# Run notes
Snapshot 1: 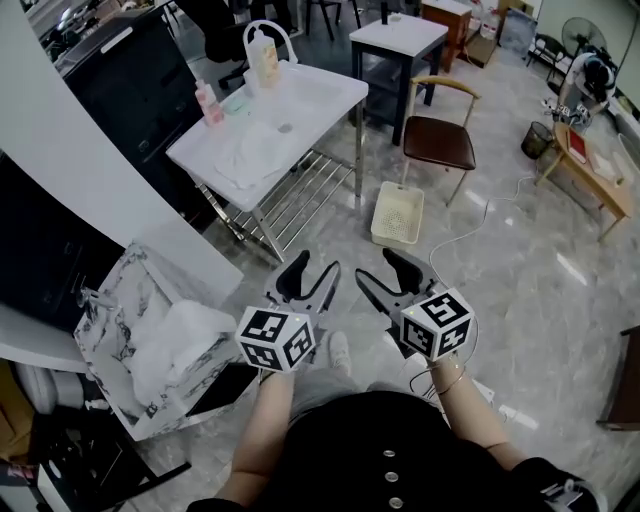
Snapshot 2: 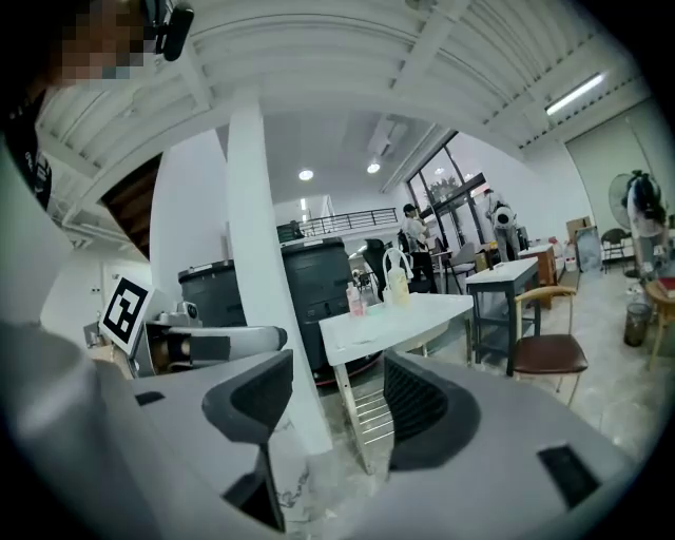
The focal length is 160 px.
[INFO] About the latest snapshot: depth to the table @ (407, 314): 27.9 inches
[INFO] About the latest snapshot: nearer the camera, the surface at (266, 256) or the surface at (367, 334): The surface at (367, 334)
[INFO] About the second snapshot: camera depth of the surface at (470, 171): 139.4 inches
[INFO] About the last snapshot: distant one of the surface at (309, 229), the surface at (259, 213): The surface at (309, 229)
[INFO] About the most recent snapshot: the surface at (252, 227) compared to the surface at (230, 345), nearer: The surface at (230, 345)
